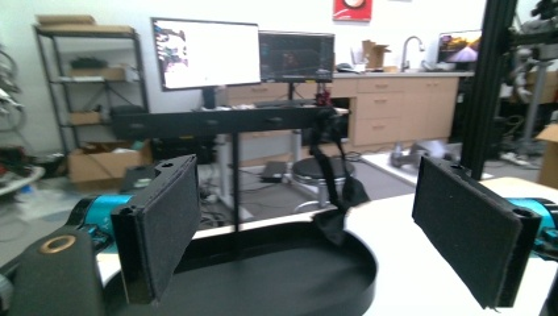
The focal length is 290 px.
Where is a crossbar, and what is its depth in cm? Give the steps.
Location: (225, 119)
Opposite edges: (111, 126), (313, 119)
Apparent span = √((313 − 111)² + (126 − 119)²) = 202 px
Real span ≈ 21.2 cm
Depth = focal length × real span ÷ apparent span = 290 × 21.2 ÷ 202 = 30.4 cm
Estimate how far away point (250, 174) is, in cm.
253.6
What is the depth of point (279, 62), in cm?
188.7
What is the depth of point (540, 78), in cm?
289.7
